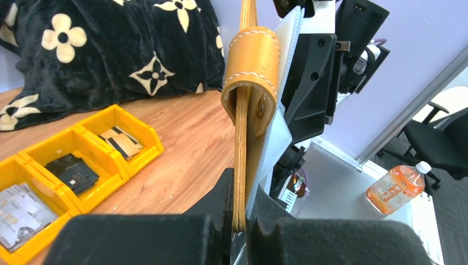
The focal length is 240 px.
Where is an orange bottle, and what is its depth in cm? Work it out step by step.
Position in the image: (398, 187)
Edges: (372, 205), (428, 165)
Size in the image = √((428 − 372)² + (205 − 165)²) = 69 px
Real size ≈ 20.3 cm
Depth = focal length × real size ÷ size in the image = 240 × 20.3 ÷ 69 = 70.6 cm
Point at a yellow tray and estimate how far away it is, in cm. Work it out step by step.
Position in the image: (112, 117)
Edges: (98, 112), (150, 161)
Size in the image = √((150 − 98)² + (161 − 112)²) = 71 px
Real size ≈ 19.6 cm
Depth = focal length × real size ÷ size in the image = 240 × 19.6 ÷ 71 = 66.3 cm
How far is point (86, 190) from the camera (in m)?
0.517
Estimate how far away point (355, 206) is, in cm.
73.6
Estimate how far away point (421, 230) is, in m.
0.742
